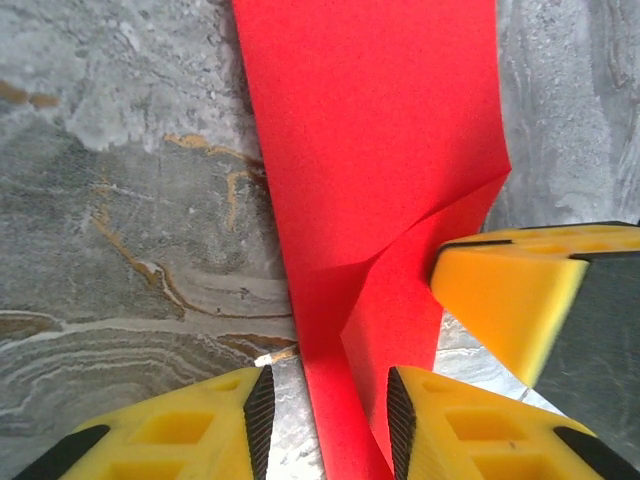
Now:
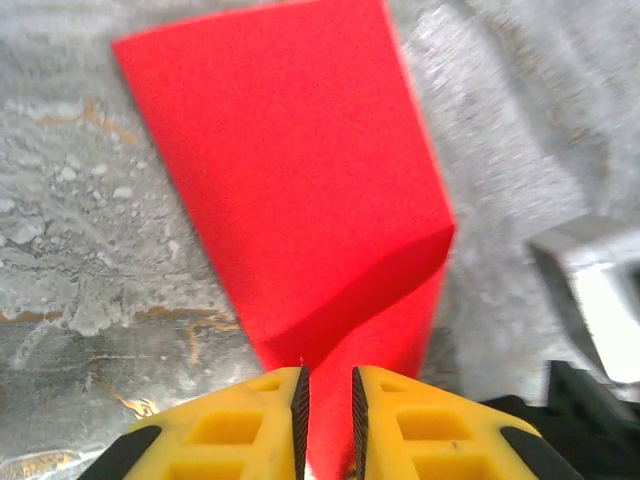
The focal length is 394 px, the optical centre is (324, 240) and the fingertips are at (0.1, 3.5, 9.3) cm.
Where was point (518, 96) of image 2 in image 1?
[591, 15]
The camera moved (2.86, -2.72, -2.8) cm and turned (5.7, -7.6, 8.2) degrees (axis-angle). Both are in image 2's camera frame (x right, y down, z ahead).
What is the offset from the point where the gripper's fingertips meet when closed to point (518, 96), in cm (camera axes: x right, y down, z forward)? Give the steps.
Match in image 1: (591, 15)
Lens distortion: small
Corrected for the turn = (591, 15) rotated by (-5.7, 7.6, -8.2) degrees = (621, 5)
Shift in x = 621 - 518 = 103 px
Pixels from centre = 621 - 324 = 297 px
Depth = (focal length * move right - pixels from centre * move ahead) / shift = (394 * 2.86 - 297 * (-2.8)) / 103 = (1126.84 - (-831.6)) / 103 = 1958.44 / 103 = 19.0 cm
Right of the camera ≈ 9.5 cm
Down from the camera ≈ -7.0 cm
Offset = (right, down, depth) - fingertips = (9.5, -7.0, 19.0) - (0.1, 3.5, 9.3) = (9.4, -10.5, 9.7) cm
Would the fingertips close on that exact spot? no
